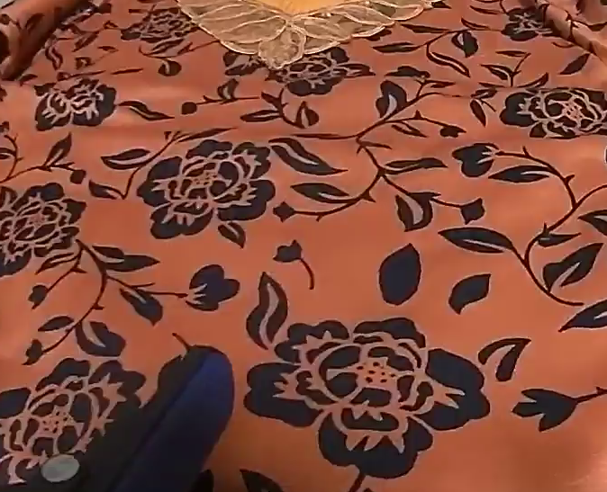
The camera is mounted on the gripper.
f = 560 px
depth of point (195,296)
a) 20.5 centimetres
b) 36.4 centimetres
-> a)
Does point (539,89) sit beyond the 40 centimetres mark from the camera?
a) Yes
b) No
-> b)
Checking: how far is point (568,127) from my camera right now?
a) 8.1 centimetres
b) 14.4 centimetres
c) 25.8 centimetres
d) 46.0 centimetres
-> c)
